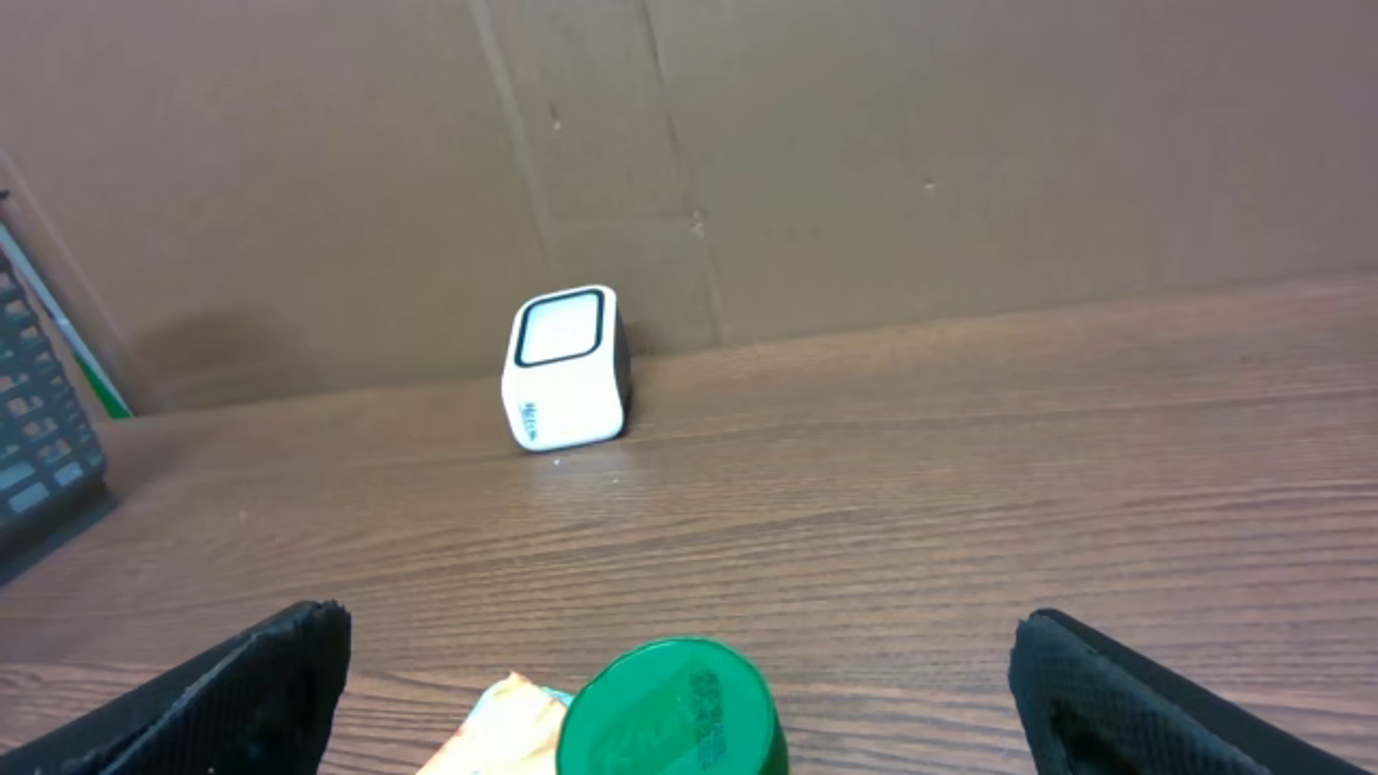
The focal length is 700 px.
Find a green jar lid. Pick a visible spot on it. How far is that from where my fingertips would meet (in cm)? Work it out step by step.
Where the fingertips would meet: at (681, 641), depth ≈ 9.5 cm
Green jar lid: at (672, 713), depth ≈ 20.4 cm
Forward = object depth − fingertip depth = 20.4 − 9.5 = 10.9 cm
Right of the fingertips ≈ -0.3 cm
Down from the fingertips ≈ 6.2 cm
Straight-line distance = √(forward² + right² + down²) = √(10.9² + (-0.3)² + 6.2²) = 12.5 cm
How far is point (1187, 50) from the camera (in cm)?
46.5
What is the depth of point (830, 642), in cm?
31.7
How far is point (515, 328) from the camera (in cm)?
57.4
